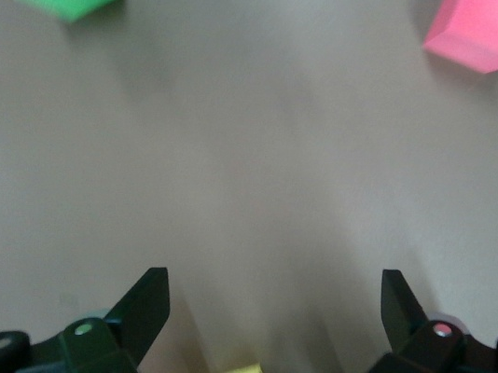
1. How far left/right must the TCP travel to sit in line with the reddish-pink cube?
153 mm right
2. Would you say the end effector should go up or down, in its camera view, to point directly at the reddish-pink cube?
up
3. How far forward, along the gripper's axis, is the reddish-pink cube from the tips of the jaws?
109 mm
